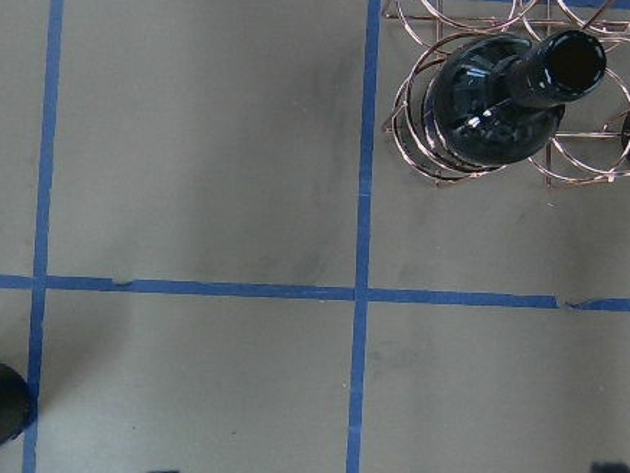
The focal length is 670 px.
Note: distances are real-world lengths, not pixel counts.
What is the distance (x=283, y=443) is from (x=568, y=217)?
0.282 m

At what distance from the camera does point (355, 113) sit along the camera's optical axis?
1.686 ft

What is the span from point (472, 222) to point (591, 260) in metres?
0.099

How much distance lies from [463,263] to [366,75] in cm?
16.4

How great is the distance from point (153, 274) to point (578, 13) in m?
0.390

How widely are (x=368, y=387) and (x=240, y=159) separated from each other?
0.201 metres

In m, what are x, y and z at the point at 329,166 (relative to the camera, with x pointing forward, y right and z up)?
(0.513, 0.011, 0.054)

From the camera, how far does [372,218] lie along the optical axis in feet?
1.685

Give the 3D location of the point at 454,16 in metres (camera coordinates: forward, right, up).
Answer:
(0.516, 0.109, 0.172)

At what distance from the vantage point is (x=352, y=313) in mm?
513

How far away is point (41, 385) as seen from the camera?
510 mm

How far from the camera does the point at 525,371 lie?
0.515 m

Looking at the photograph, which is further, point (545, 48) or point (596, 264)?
point (596, 264)

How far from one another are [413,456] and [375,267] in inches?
5.85

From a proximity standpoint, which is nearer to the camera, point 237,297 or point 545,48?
point 545,48

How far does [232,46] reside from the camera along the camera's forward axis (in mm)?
513

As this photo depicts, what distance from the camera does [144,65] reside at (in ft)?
1.678

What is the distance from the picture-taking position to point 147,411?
510 mm

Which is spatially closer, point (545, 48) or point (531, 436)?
point (545, 48)

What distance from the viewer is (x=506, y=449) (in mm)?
514

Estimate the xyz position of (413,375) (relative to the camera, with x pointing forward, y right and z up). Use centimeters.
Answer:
(51.3, 7.6, -10.7)
